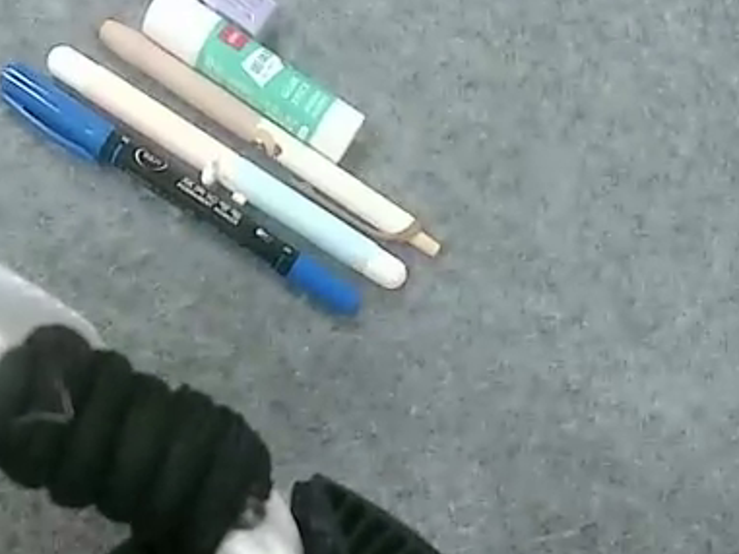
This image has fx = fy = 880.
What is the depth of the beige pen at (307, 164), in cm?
30.6
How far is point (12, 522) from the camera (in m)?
0.282
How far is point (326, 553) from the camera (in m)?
0.122
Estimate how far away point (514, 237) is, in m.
0.327
